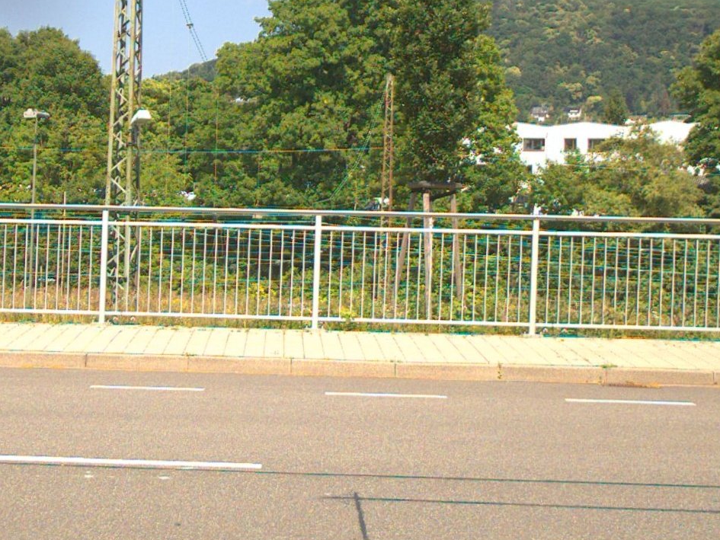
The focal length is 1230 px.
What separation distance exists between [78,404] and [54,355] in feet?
9.19

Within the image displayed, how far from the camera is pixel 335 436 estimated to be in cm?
828

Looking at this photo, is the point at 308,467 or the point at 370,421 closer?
the point at 308,467

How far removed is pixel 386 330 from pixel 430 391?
3537mm

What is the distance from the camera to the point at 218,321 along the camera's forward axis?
48.4ft

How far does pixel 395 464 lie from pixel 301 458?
0.57m

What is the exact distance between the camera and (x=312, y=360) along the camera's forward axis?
472 inches

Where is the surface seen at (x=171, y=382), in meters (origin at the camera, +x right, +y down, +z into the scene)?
(-1.64, 0.94, 10.66)

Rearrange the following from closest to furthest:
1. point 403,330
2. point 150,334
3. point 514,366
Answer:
point 514,366 < point 150,334 < point 403,330

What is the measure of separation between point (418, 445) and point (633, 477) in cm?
139

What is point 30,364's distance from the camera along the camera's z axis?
464 inches

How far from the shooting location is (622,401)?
34.2 feet

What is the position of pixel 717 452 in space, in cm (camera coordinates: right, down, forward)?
(225, 109, 817)

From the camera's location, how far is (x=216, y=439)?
8.00 metres

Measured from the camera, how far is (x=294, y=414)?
9.05m

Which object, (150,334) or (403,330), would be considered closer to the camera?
(150,334)

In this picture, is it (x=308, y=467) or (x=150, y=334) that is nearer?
(x=308, y=467)

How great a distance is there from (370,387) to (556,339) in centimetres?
362

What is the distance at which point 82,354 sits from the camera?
11.9 metres

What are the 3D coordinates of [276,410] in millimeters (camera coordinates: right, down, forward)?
(-637, 1013, 9367)

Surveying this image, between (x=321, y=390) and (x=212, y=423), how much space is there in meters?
2.04

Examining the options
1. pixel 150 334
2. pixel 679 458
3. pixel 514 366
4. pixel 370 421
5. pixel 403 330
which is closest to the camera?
pixel 679 458

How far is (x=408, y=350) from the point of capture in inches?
497
